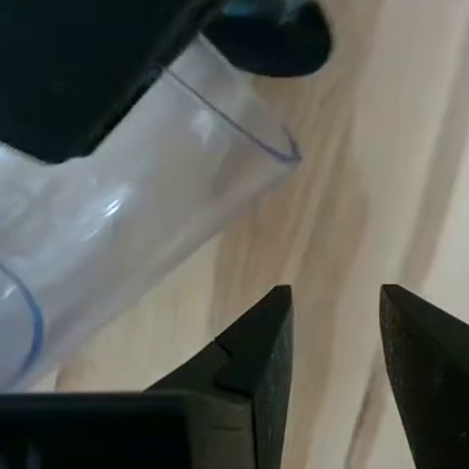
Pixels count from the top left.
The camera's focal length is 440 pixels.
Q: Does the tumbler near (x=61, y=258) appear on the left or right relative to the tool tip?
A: left
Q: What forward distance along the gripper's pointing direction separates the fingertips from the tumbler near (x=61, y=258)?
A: roughly 0.057 m
